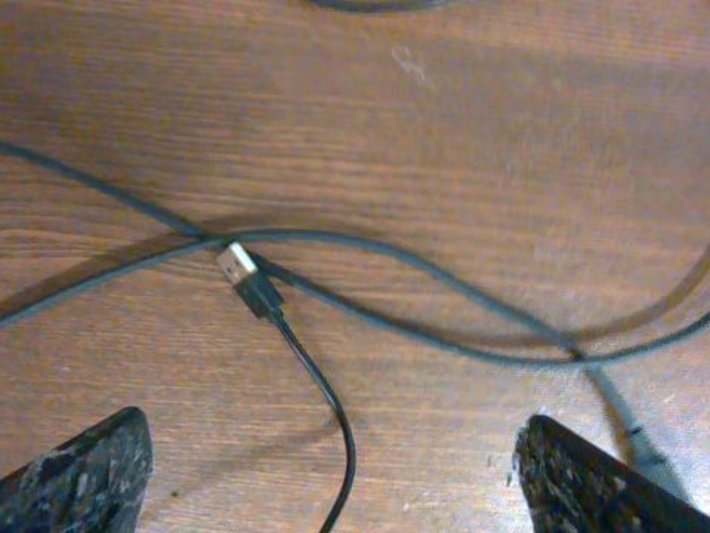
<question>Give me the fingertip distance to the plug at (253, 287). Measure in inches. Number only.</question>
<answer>3.9</answer>
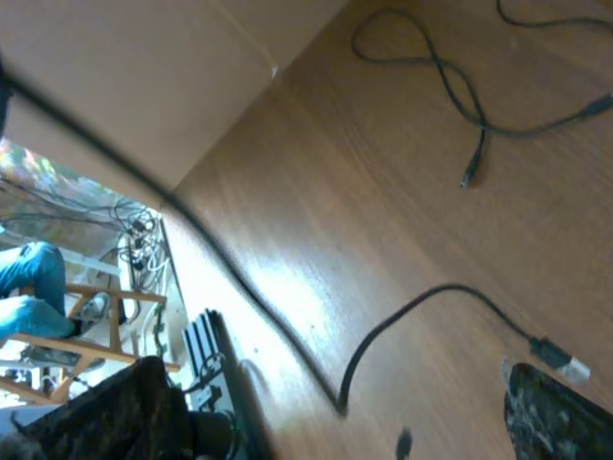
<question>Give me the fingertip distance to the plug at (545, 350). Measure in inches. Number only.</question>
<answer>14.0</answer>
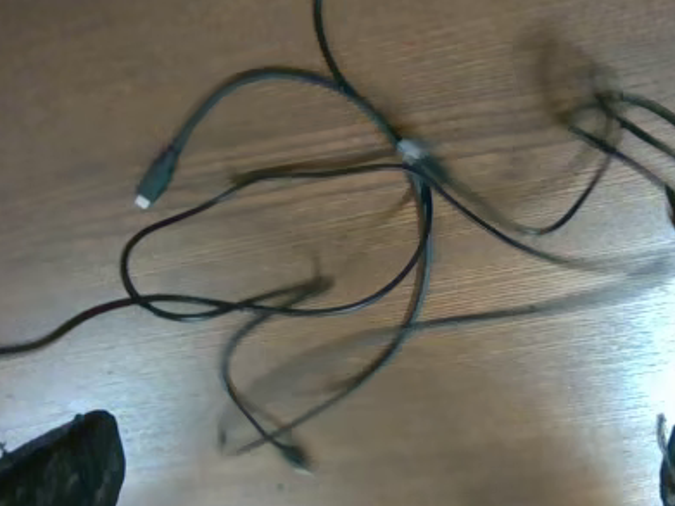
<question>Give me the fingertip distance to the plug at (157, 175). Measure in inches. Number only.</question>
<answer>10.8</answer>
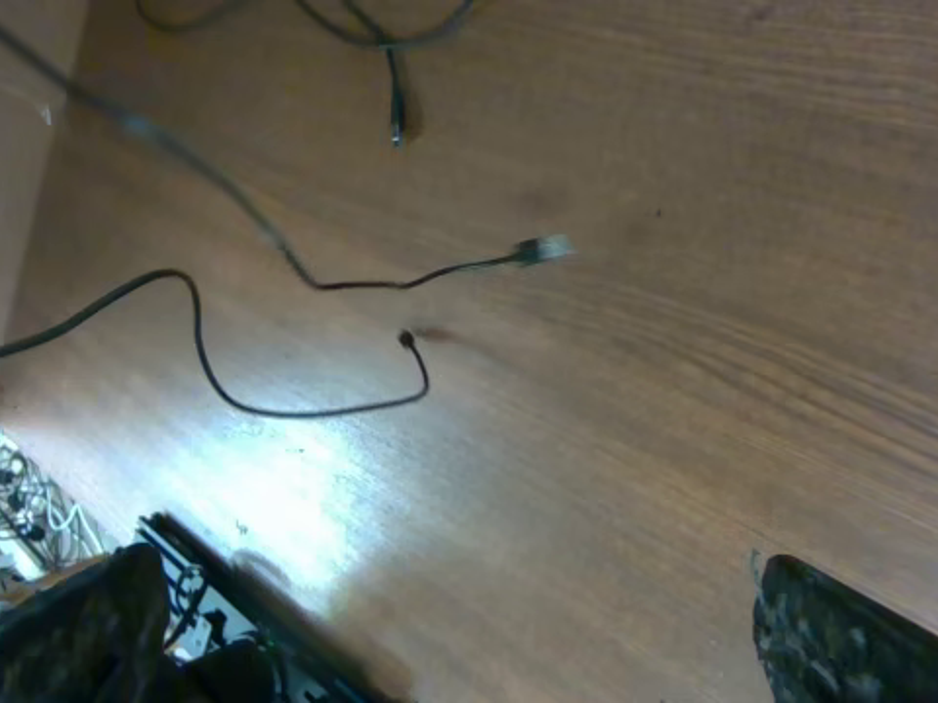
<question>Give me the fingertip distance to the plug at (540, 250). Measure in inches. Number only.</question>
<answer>14.0</answer>
